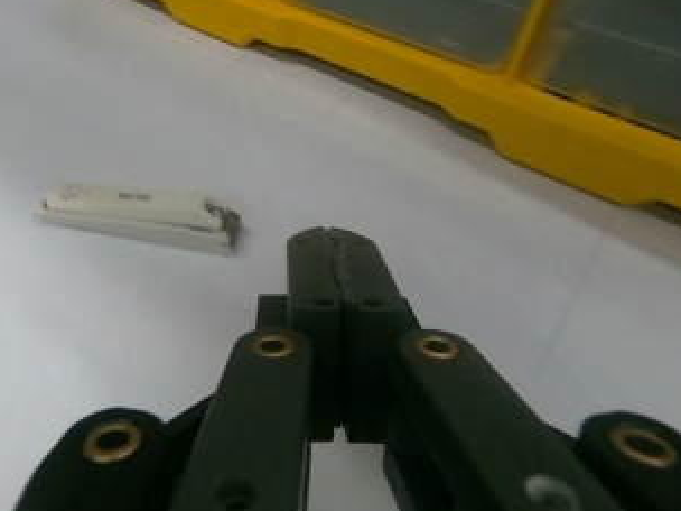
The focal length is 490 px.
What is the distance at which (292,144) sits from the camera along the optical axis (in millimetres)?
203

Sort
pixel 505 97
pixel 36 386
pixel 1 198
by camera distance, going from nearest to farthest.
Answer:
1. pixel 36 386
2. pixel 1 198
3. pixel 505 97

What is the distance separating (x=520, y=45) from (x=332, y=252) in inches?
5.39

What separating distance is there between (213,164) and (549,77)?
13.2 centimetres

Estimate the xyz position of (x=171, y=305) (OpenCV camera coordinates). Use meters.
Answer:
(-0.052, 0.016, 0.145)

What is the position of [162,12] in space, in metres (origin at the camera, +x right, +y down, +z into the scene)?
(-0.102, -0.139, 0.268)

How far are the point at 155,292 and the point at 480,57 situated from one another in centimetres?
15.3

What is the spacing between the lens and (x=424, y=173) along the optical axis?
0.652ft

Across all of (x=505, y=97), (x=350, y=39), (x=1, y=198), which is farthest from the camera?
(x=350, y=39)

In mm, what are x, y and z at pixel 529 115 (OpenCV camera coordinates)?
(70, -53, 191)

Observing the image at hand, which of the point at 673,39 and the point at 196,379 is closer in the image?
the point at 196,379

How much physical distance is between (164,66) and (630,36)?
193 mm

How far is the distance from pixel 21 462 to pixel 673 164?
0.216 meters

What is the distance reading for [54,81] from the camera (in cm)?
21.5

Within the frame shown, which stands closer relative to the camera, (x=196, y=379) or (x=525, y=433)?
(x=525, y=433)

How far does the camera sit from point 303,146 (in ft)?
0.663

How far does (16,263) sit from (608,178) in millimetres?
210

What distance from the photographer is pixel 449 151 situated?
0.209 metres

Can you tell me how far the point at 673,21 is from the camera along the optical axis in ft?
0.541

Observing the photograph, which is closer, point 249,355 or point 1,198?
point 249,355

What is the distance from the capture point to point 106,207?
0.154m

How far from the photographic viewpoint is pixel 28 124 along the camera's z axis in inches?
7.61

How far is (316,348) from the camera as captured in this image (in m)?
0.078
